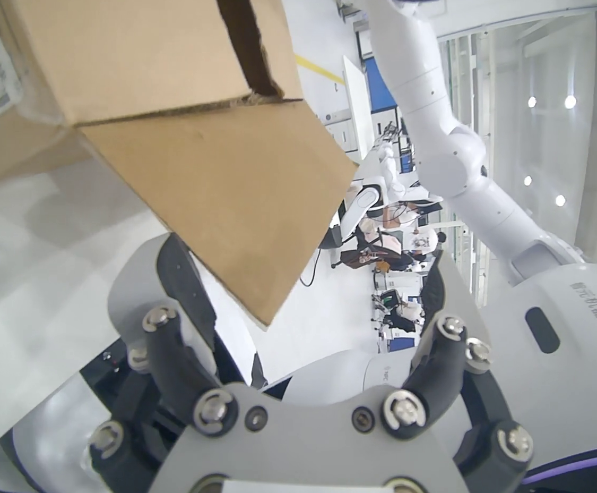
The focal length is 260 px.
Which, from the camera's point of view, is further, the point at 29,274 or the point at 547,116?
the point at 547,116

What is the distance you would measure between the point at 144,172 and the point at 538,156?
693.1cm

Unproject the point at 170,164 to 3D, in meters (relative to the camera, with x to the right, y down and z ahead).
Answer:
(-0.067, -0.042, 0.131)

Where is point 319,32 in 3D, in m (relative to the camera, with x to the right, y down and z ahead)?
(0.253, -2.721, 3.055)

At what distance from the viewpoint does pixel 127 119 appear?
119 mm

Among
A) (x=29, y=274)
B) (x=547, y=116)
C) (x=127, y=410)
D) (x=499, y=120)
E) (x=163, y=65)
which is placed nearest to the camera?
(x=127, y=410)

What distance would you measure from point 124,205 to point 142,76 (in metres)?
0.194

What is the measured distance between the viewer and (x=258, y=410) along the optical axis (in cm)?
6.2

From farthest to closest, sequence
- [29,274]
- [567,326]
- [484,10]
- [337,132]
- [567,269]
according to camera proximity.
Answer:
[484,10]
[337,132]
[567,269]
[567,326]
[29,274]

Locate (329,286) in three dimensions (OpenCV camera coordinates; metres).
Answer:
(0.346, 0.436, 2.769)

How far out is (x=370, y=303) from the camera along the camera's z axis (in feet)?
13.303

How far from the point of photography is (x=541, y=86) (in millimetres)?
4212

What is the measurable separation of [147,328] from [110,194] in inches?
9.83

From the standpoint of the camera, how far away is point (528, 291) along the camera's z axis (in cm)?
31.6

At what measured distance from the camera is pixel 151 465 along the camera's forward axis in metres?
0.065

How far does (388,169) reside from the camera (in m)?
1.650

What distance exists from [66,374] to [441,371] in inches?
11.67

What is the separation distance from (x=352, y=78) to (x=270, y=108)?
1572 millimetres

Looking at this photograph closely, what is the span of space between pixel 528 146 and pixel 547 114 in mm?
755

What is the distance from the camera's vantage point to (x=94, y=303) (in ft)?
0.800

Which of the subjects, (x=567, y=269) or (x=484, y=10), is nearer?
(x=567, y=269)

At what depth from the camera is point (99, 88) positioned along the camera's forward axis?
0.106 metres
